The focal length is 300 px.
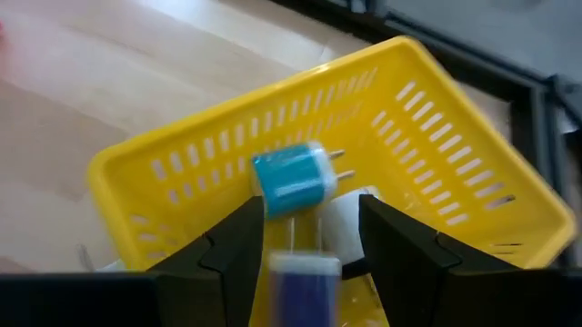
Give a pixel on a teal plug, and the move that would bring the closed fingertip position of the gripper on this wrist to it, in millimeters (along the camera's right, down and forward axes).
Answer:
(291, 183), offset (-10, -9, 23)

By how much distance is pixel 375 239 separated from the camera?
89mm

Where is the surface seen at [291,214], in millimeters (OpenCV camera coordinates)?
(1, 28, 156)

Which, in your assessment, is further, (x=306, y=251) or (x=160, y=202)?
(x=306, y=251)

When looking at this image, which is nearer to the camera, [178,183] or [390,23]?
[178,183]

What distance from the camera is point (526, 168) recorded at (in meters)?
0.135

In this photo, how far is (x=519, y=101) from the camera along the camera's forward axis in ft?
0.721

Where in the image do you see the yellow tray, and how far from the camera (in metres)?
(455, 119), 0.145 metres

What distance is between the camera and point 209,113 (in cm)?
10.8

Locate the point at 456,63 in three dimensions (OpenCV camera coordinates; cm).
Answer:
(12.3, -7.2, 21.6)

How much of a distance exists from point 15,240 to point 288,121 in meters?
0.134

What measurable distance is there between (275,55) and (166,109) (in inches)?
3.22

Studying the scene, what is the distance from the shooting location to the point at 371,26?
213mm

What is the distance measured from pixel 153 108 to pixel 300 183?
100 millimetres

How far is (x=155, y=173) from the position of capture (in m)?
0.111

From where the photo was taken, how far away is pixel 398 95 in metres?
0.160

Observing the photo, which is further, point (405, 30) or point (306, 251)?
point (405, 30)

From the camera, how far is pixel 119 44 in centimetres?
18.4

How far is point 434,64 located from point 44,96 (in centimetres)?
20.7
